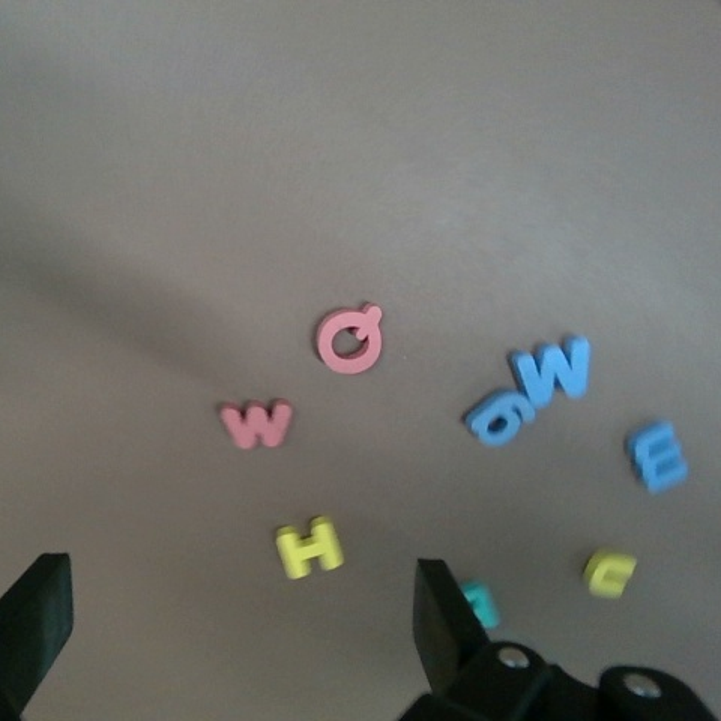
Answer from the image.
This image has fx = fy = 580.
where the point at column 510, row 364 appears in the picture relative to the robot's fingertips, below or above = above
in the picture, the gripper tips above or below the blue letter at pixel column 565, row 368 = below
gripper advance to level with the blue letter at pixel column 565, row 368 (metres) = 0.14
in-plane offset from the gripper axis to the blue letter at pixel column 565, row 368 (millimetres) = right 159, up 49
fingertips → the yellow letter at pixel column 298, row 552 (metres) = 0.17
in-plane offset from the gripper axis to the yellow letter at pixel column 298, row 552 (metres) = right 0.02, down 0.06
